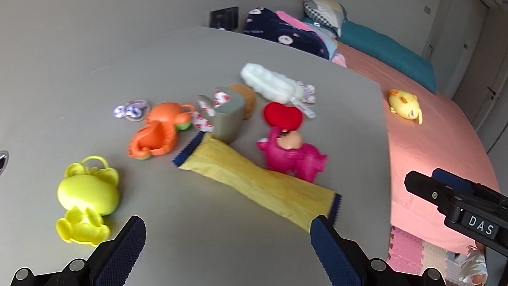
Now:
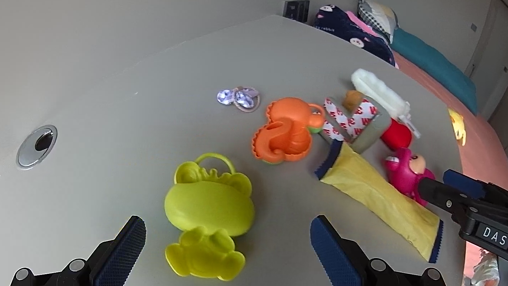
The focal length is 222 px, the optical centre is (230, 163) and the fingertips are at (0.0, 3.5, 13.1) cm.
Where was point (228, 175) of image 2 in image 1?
[102, 170]
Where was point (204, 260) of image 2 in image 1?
[81, 230]
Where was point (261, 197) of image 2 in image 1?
[131, 186]
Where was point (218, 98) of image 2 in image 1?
[114, 113]
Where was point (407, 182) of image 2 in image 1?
[276, 159]
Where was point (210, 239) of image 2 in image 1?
[85, 216]
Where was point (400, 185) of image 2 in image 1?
[272, 163]
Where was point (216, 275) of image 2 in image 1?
[88, 242]
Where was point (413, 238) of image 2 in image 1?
[287, 213]
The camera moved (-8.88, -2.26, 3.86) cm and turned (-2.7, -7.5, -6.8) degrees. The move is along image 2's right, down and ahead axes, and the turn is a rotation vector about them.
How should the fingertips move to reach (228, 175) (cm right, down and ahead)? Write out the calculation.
Match in image 1: (102, 170)
Lens distortion: too large to triangulate
Depth: about 14.9 cm
Right of the camera = (x - centre x) * depth / focal length = (228 - 230) * 14.9 / 222 = -0.1 cm
Down from the camera = (y - centre y) * depth / focal length = (175 - 163) * 14.9 / 222 = 0.8 cm
From the fingertips = (right, down, depth) - fingertips = (-0.1, 0.8, 14.9) - (0.0, 3.5, 13.1) = (-0.1, -2.7, 1.8) cm
Between the fingers? no
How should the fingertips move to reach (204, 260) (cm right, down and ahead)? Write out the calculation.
Match in image 1: (81, 230)
Lens distortion: too large to triangulate
Depth: about 11.9 cm
Right of the camera: about -1.5 cm
Down from the camera: about 5.6 cm
From the fingertips = (right, down, depth) - fingertips = (-1.5, 5.6, 11.9) - (0.0, 3.5, 13.1) = (-1.5, 2.1, -1.2) cm
Between the fingers? maybe
